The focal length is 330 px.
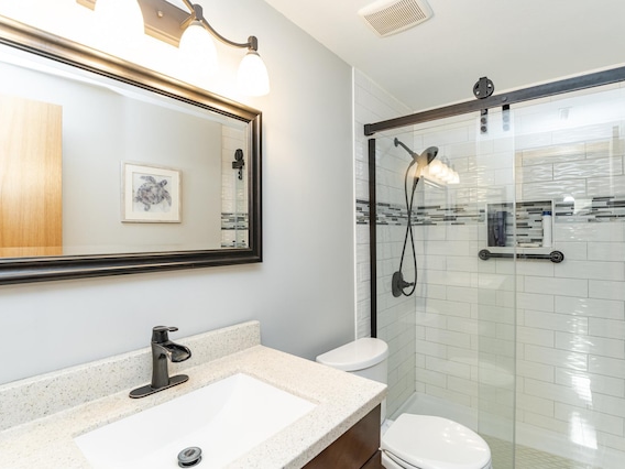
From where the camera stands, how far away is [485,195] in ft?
6.07

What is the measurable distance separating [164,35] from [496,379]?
219cm

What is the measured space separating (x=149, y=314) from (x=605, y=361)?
2.50m

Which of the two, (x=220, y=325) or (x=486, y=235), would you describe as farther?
(x=486, y=235)

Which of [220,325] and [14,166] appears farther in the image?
[220,325]

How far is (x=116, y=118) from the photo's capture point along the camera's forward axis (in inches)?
38.9

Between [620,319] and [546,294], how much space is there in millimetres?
375

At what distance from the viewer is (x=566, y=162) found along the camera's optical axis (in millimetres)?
2032

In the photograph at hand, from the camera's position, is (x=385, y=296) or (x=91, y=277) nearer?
(x=91, y=277)

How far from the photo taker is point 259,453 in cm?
68

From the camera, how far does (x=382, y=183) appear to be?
7.06ft

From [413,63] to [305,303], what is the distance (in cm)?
151

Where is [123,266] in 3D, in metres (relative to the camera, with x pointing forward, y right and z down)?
(0.97, -0.55, 0.09)

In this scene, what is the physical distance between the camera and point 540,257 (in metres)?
2.12

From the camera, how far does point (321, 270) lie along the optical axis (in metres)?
1.71

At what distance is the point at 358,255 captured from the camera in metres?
1.99

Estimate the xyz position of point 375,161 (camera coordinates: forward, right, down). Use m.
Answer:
(2.10, 0.40, -0.46)

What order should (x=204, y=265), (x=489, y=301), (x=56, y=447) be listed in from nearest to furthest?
(x=56, y=447) → (x=204, y=265) → (x=489, y=301)

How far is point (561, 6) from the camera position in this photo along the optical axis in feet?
4.70

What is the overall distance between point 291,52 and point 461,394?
7.43 feet

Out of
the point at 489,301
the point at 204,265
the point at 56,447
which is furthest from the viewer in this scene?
the point at 489,301

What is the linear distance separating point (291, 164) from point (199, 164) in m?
0.46

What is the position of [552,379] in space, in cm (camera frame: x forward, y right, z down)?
(209, 154, 93)
